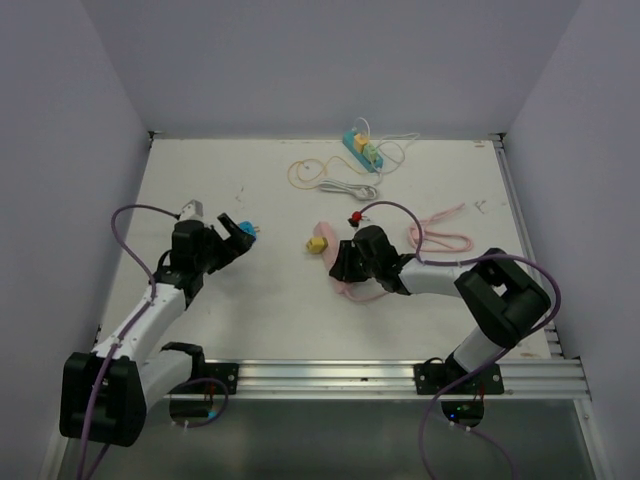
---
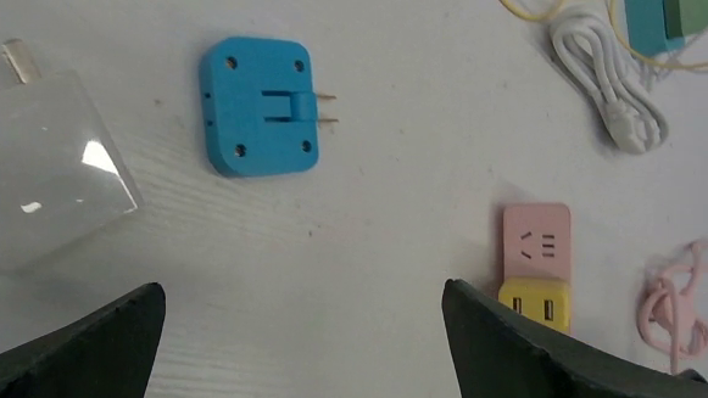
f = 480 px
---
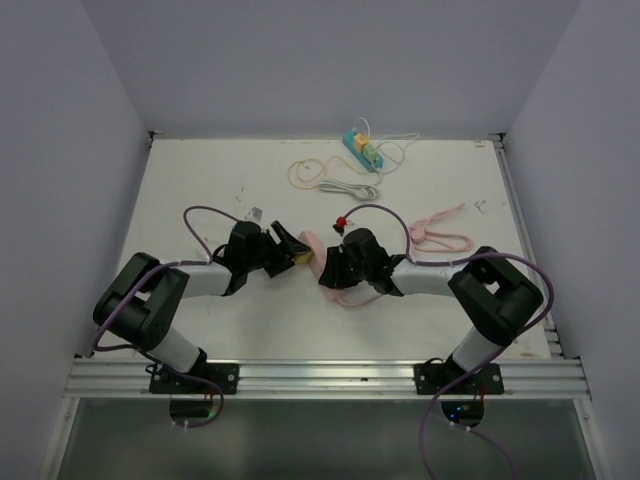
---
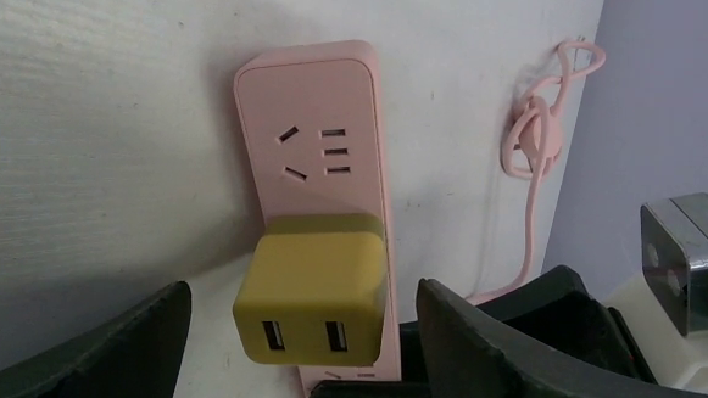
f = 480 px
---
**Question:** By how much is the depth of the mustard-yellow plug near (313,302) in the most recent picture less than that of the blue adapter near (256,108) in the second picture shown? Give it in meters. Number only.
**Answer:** 0.094

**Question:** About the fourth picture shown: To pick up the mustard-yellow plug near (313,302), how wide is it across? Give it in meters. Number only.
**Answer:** 0.041

